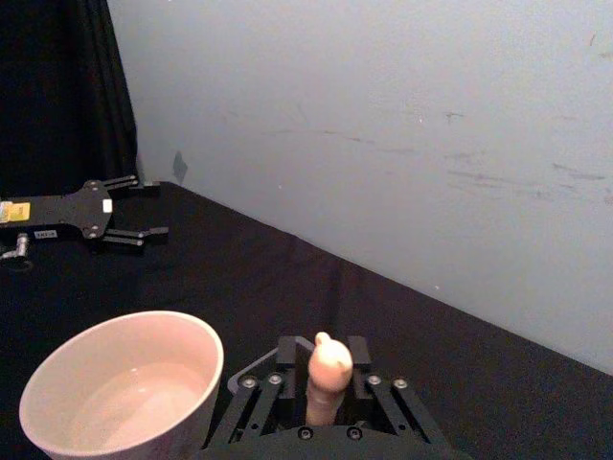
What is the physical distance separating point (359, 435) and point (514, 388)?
311 mm

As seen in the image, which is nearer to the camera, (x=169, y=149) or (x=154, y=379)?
(x=154, y=379)

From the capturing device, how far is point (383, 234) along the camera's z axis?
0.502 metres

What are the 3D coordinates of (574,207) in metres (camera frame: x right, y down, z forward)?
(0.244, -0.021, 0.337)

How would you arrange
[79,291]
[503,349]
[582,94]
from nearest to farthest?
[582,94] < [503,349] < [79,291]

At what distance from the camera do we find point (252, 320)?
430mm

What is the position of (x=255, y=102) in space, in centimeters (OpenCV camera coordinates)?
(-7.9, -20.6, 60.3)

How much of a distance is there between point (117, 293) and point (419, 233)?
1.267 feet

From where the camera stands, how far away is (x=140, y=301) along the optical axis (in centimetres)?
46.2

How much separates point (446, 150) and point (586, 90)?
0.426ft

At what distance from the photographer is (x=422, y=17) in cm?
38.0

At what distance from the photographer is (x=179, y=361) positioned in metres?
0.323

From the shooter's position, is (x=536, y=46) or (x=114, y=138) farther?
(x=114, y=138)

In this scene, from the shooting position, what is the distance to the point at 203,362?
0.306 m

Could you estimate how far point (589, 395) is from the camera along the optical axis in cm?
32.8

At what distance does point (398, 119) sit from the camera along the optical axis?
0.434 meters

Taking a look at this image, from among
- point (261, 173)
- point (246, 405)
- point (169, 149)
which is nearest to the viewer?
point (246, 405)

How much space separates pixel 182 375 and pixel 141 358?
39mm

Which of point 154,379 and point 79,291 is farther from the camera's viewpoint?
point 79,291

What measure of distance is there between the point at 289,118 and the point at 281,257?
207 mm

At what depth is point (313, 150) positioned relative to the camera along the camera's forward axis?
546 millimetres

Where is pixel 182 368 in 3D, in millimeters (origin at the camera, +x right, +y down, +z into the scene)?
(-105, 119, 322)

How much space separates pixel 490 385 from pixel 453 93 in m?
0.285
